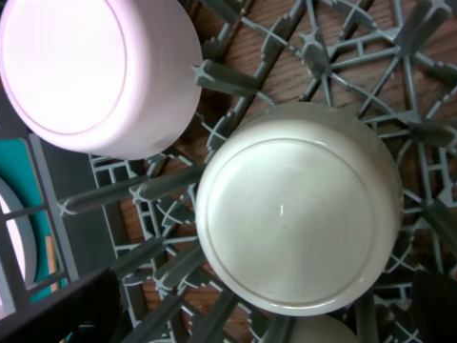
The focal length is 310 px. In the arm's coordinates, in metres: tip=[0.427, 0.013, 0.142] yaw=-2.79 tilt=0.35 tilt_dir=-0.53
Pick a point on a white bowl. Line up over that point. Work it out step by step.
White bowl: pixel (299, 196)
Spot straight below the gripper: (290, 229)
Error right in the image ≈ 0.004 m
Error up in the image ≈ 0.016 m
Image right, in the arm's axes = (cos(yaw), sin(yaw)) = (cos(-2.79), sin(-2.79)) = (-0.939, -0.344)
Image up, in the arm's axes = (-sin(yaw), cos(yaw)) = (0.344, -0.939)
Move = error right × image right + error up × image up = 0.004 × (-0.939, -0.344) + 0.016 × (0.344, -0.939) = (0.002, -0.016) m
Target = tip + move = (0.427, 0.013) + (0.002, -0.016) = (0.429, -0.003) m
Length of the move = √(0.002² + (-0.016)²) = 0.016 m
Lined up already (within 0.02 m)? 0.016 < 0.02, so yes
